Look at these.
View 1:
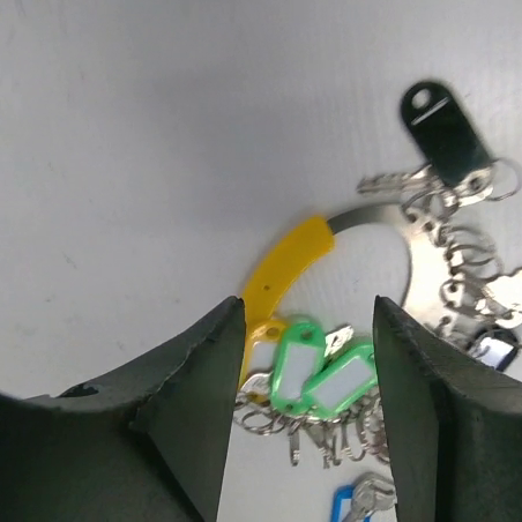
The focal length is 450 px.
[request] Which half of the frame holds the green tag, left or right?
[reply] right
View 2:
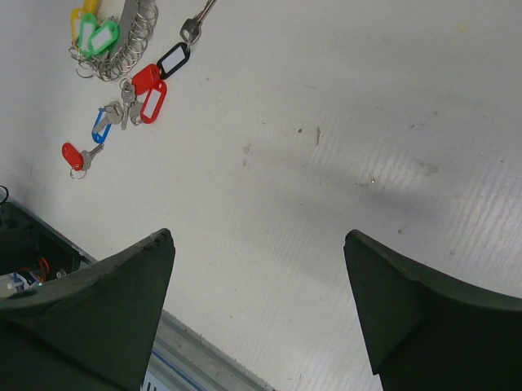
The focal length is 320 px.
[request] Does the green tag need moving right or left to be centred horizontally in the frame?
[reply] right
